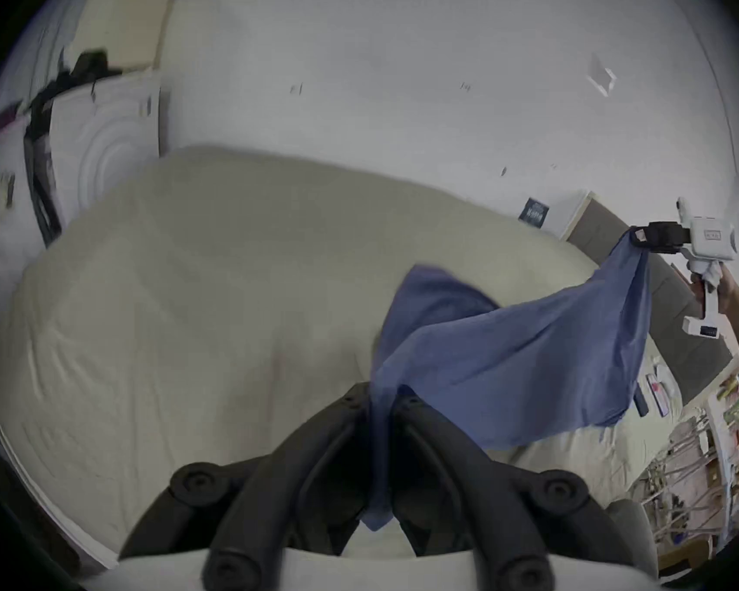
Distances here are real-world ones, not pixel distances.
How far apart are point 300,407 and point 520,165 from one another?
128.0cm

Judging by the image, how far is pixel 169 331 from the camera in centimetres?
25.2

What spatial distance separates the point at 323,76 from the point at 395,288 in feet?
2.899

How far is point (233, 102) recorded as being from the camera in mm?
702

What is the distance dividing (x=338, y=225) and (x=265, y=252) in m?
0.183

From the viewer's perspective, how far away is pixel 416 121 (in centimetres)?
81.4

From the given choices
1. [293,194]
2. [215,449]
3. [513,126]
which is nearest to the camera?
[215,449]

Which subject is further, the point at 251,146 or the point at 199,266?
the point at 251,146

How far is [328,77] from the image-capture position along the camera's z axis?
0.682 metres

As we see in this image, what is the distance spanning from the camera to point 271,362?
0.274 meters

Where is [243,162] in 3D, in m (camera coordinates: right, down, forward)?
(-0.439, -0.447, 0.695)

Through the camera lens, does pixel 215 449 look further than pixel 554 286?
No

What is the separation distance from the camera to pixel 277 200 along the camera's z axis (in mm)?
543

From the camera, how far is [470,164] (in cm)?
93.9

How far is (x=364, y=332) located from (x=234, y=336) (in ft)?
0.570

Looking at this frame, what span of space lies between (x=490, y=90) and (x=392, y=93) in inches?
16.45

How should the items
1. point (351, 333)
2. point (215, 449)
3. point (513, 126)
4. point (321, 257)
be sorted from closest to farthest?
point (215, 449) < point (351, 333) < point (321, 257) < point (513, 126)

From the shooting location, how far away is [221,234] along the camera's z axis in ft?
1.312

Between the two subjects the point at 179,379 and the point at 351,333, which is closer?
the point at 179,379

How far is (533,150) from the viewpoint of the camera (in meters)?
0.861

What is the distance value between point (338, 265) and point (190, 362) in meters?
0.280

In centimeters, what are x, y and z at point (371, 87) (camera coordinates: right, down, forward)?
(-0.4, -79.3, 71.5)

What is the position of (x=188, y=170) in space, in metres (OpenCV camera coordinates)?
(-0.575, -0.381, 0.570)
